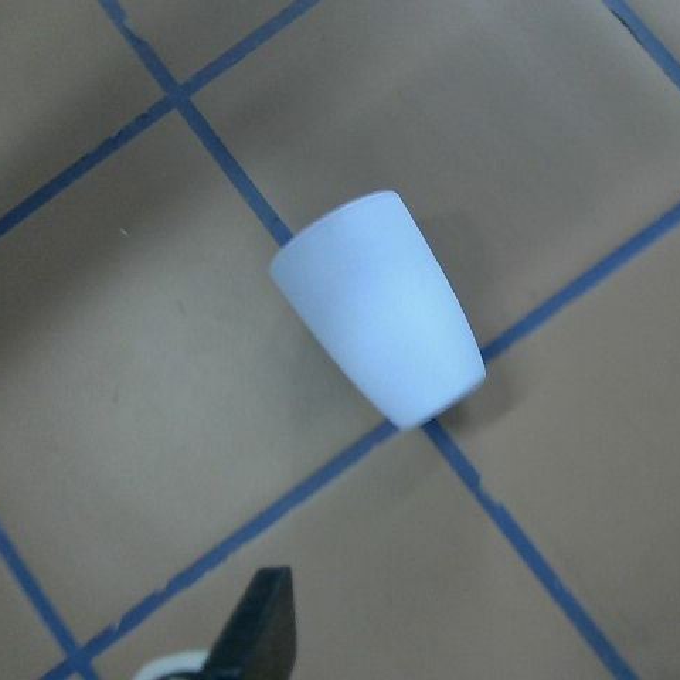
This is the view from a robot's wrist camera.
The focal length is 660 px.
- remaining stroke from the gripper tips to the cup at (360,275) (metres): 0.152
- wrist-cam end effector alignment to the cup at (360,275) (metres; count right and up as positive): (-0.050, +0.073)
